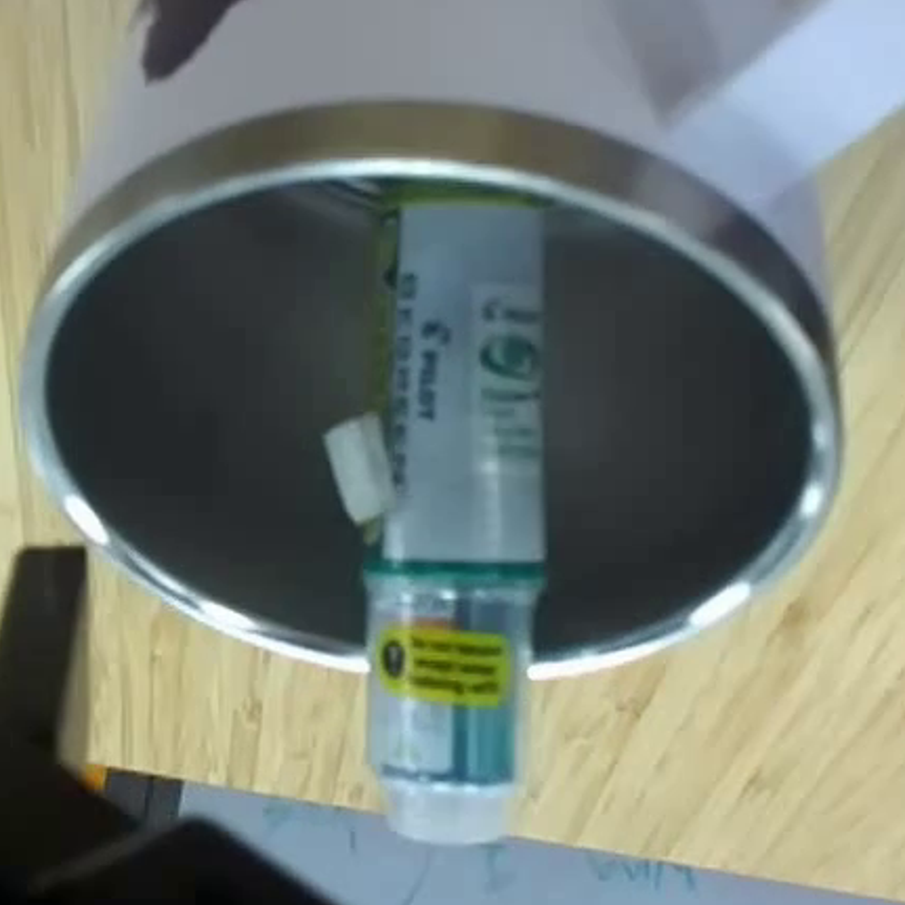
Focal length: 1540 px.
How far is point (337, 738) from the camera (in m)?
0.41
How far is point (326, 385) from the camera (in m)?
0.23
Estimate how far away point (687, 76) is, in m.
0.15
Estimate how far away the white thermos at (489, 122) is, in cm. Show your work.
Actual span ≈ 7.6 cm
Endpoints: (136, 11), (816, 226)
Span in the image = √((816 - 136)² + (226 - 11)²) = 713 px
Depth = focal length × actual span / span in the image = 1540 × 7.6 / 713 = 16.4 cm
